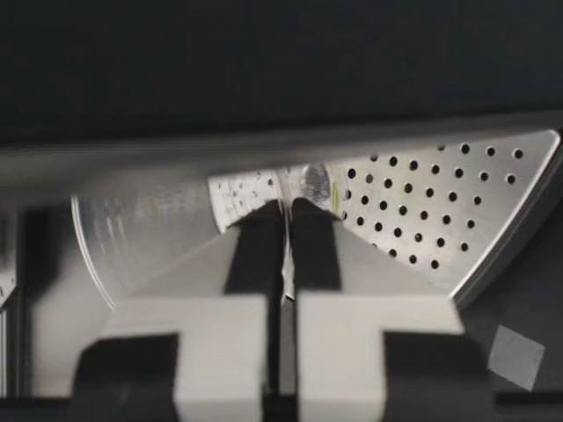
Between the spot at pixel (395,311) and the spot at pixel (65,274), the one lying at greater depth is the spot at pixel (65,274).
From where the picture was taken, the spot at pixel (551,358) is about 20.8 cm away.
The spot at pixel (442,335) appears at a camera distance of 6.4 cm.
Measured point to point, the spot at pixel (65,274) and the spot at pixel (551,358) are 43.4 cm apart.
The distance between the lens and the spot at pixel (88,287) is 48.9 cm.
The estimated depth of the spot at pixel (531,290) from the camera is 21.0 cm.
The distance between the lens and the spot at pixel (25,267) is 55.4 cm.
